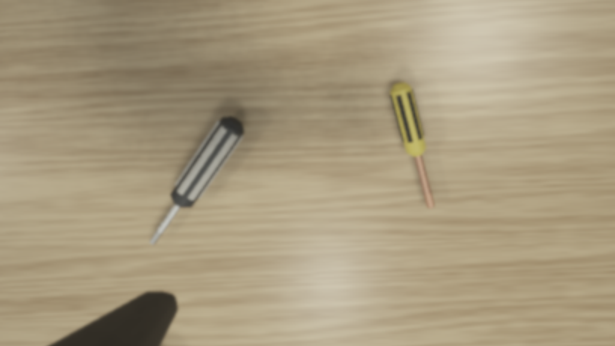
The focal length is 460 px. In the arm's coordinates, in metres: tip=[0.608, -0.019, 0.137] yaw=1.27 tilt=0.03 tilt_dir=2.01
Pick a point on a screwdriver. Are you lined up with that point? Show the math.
Screwdriver: at (411, 131)
Spot straight below the gripper: (374, 116)
Gap right in the image ≈ 0.020 m
Gap up in the image ≈ -0.005 m
Image right, in the arm's axes = (cos(yaw), sin(yaw)) = (cos(1.27), sin(1.27)) = (0.296, 0.955)
Image up, in the arm's axes = (-sin(yaw), cos(yaw)) = (-0.955, 0.296)
Move = gap right × image right + gap up × image up = 0.020 × (0.296, 0.955) + (-0.005) × (-0.955, 0.296) = (0.011, 0.018) m
New position = tip + move = (0.608, -0.019) + (0.011, 0.018) = (0.619, -0.001) m
Distance to move = √(0.011² + 0.018²) = 0.021 m
Lined up (within 0.02 m)? 0.021 ≥ 0.02, so no
